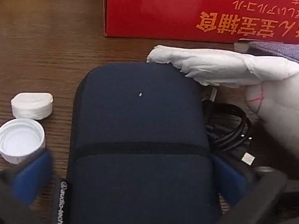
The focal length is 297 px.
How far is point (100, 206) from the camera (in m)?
0.12
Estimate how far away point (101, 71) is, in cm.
17.9
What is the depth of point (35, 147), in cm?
15.8
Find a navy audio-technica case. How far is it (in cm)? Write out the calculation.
Pixel: (139, 146)
Edges: (70, 148), (210, 152)
Span in the image = sqrt((210 - 70)^2 + (152 - 148)^2) = 140 px
Actual span ≈ 6.9 cm
Depth = focal length * actual span / span in the image = 297 * 6.9 / 140 = 14.6 cm
